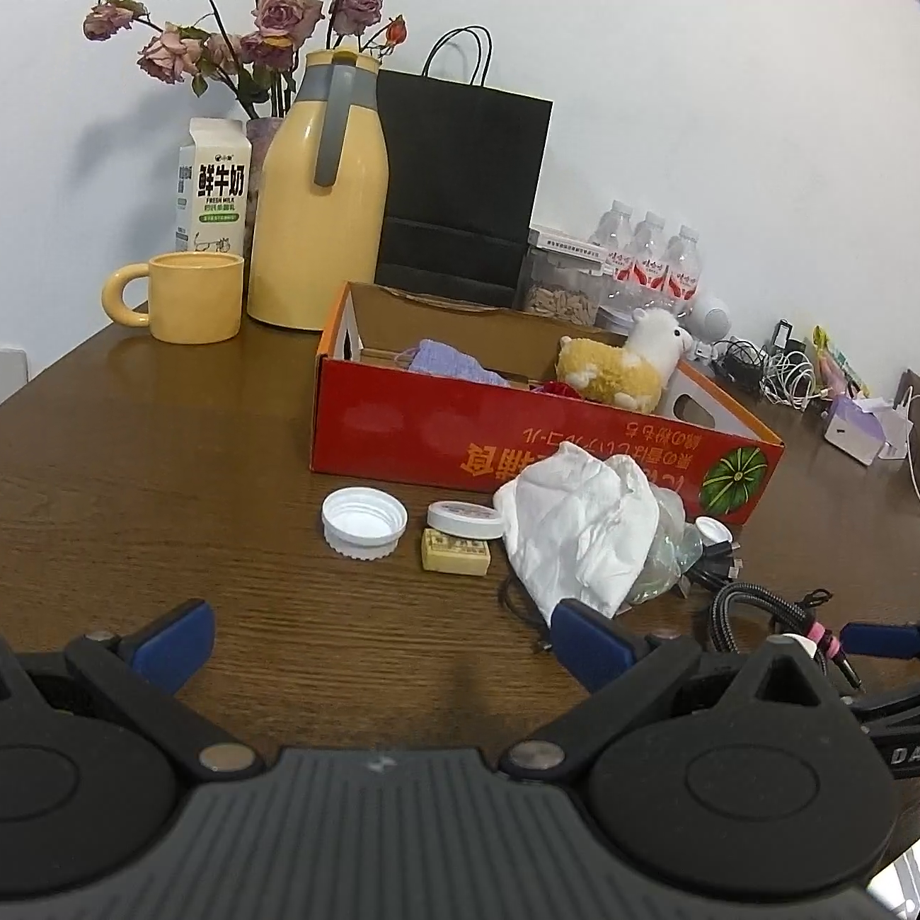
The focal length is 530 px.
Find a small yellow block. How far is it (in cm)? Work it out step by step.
Position in the image: (443, 554)
Edge pixels: (421, 548), (489, 556)
Size in the image = sqrt((489 - 421)**2 + (556 - 548)**2) = 68 px
True size ~ 3.3 cm
Distance = focal length * true size / size in the image = 530 * 3.3 / 68 = 25.7 cm
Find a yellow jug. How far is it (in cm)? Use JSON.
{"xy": [321, 206], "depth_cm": 47.6}
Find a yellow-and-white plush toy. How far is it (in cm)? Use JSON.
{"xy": [632, 375], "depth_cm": 42.6}
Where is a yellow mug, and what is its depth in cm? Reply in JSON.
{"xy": [192, 289], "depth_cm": 44.3}
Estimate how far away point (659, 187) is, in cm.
66.7
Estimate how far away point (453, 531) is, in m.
0.255
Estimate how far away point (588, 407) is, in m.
0.282
